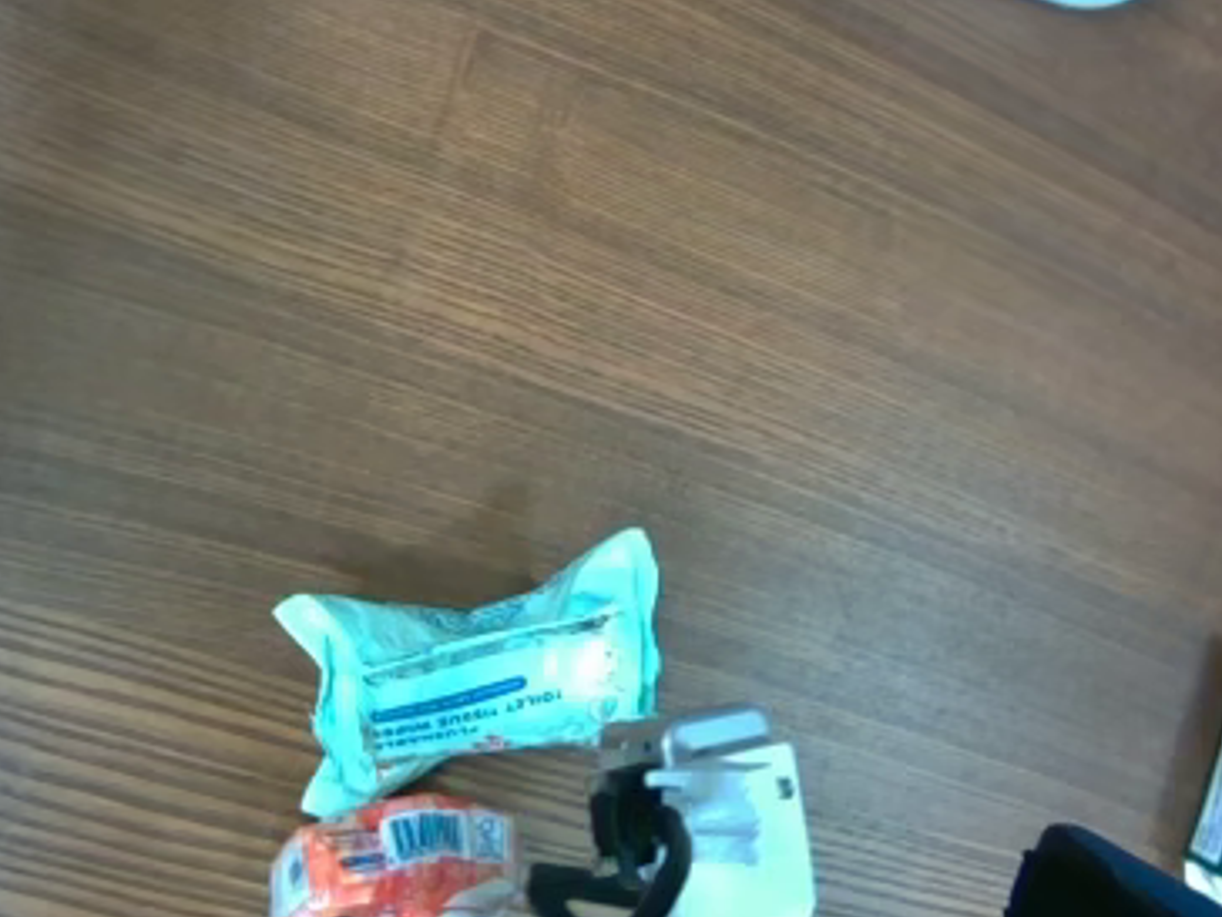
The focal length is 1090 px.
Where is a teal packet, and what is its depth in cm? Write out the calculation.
Location: (495, 680)
Edge pixels: (317, 704), (653, 637)
Size in pixels = √((653 − 317)² + (704 − 637)²) = 343 px
True size ≈ 10.8 cm
Distance from the camera = focal length × true size ÷ size in pixels = 1090 × 10.8 ÷ 343 = 34.3 cm
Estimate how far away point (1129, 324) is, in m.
0.437
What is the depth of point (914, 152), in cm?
40.2
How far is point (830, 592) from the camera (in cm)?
41.4
